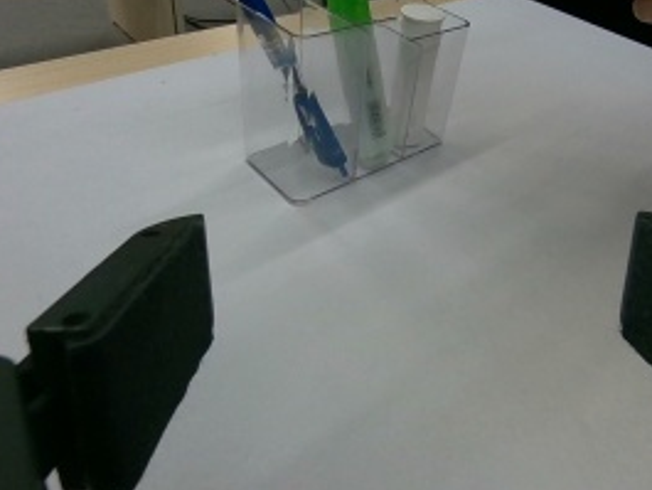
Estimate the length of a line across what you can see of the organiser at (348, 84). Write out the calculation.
Actual size ≈ 13.2 cm
Edge pixels: (243, 104), (456, 69)
Size in the image = √((456 - 243)² + (104 - 69)²) = 216 px
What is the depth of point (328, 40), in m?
0.26
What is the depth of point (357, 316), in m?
0.25
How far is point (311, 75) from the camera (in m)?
0.26
